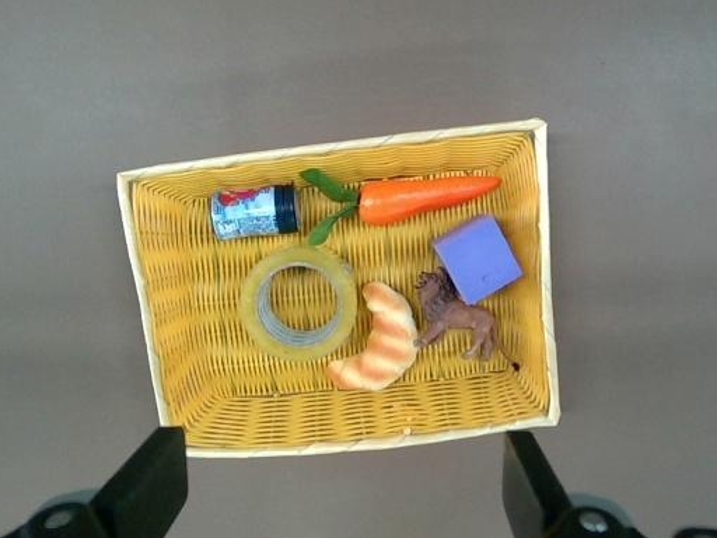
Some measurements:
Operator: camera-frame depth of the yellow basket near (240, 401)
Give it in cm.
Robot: 58.1
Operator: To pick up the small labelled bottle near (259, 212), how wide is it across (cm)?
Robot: 4.2
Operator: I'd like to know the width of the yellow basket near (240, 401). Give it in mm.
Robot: 383
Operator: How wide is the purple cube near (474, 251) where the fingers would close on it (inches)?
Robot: 2.4
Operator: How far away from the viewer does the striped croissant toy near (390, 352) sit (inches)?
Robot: 21.2
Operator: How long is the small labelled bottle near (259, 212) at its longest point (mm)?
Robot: 80
